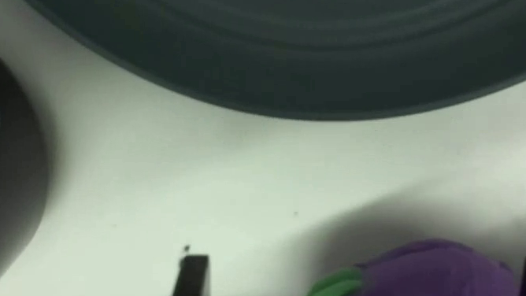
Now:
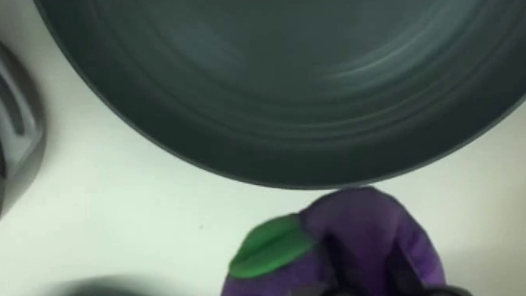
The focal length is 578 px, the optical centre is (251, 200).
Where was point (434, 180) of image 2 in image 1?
out of view
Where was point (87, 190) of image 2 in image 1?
[123, 200]
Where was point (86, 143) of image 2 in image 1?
[103, 135]
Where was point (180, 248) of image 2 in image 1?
[270, 252]
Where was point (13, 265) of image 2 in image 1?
out of view
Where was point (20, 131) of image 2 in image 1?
out of view
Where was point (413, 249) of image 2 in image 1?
on the gripper
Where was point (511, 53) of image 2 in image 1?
out of view
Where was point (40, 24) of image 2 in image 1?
out of view
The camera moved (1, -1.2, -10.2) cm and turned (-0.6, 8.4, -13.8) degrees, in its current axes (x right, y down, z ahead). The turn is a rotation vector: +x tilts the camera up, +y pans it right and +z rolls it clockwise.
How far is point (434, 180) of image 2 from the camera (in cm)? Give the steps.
In image 1: out of view, so can't triangulate
Depth ≈ 31.2 cm
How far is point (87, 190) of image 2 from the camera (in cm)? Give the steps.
In image 1: (123, 200)
Lens distortion: small
With the camera's turn undone = (123, 200) rotated by (0.6, -8.4, 13.8) degrees = (36, 151)
Shift in x = 36 - 87 = -51 px
Pixels from centre = 36 - 251 = -215 px
Depth = (focal length · move right - pixels from centre · move ahead) / shift = (578 · 1 - (-215) · (-10.2)) / (-51) = (578 - 2193) / (-51) = -1615 / (-51) = 31.7 cm
